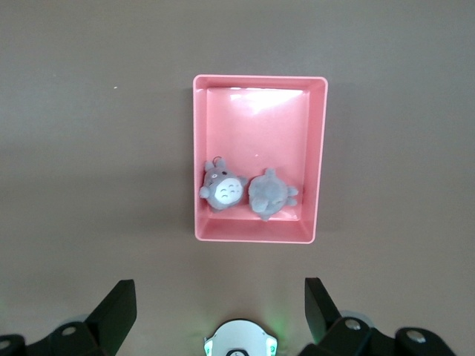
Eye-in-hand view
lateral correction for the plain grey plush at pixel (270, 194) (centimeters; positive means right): +7.9
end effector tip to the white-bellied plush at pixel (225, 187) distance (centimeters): 42.8
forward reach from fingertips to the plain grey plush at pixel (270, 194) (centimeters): 42.6
